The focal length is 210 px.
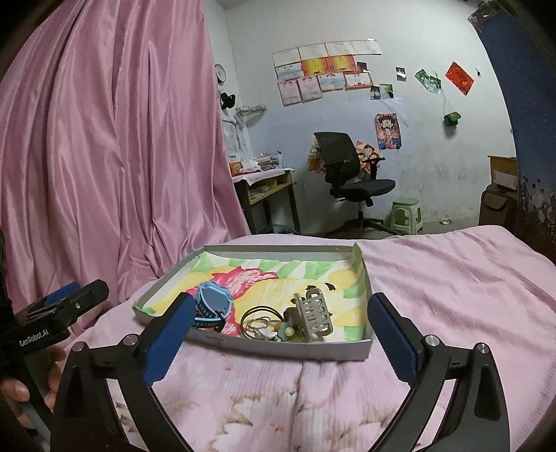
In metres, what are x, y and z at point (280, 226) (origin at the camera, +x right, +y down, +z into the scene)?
(0.006, -0.077, 2.156)

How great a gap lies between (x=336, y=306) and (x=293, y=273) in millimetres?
117

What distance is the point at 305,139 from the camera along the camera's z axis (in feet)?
6.249

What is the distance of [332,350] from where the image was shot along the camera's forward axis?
0.191 metres

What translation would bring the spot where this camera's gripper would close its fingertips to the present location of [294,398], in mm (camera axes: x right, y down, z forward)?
(12, 117, 28)

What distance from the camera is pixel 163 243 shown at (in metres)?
0.782

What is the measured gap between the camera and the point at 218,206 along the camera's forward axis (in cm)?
102.1

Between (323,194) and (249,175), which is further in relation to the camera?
(323,194)

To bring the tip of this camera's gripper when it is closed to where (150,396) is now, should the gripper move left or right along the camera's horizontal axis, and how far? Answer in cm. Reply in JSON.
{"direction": "left", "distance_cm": 3.8}

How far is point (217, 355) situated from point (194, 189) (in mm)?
904

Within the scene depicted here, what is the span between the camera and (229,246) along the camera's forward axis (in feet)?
1.527

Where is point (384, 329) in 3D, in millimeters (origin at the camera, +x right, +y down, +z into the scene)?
(47, 43, 81)

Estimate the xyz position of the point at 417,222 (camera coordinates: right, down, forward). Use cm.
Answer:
(123.4, -10.9, 163.0)

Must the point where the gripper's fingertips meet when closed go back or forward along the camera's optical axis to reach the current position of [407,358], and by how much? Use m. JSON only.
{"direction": "back", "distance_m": 0.070}

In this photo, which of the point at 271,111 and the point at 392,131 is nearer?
the point at 392,131

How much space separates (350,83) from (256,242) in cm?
192.1

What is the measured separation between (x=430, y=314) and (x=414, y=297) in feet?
0.141

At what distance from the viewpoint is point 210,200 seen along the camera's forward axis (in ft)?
3.272

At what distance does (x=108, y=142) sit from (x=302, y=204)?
1.828m

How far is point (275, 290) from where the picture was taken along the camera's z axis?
341 millimetres

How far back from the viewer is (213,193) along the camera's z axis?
3.288 feet

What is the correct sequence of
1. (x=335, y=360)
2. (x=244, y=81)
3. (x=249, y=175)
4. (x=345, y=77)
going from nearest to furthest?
(x=335, y=360)
(x=249, y=175)
(x=345, y=77)
(x=244, y=81)

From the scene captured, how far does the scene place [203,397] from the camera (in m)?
0.158

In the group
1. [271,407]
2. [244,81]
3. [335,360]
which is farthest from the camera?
[244,81]

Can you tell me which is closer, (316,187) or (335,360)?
(335,360)

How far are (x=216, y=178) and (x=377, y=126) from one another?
5.177 ft

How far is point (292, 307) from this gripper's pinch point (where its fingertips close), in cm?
13.7
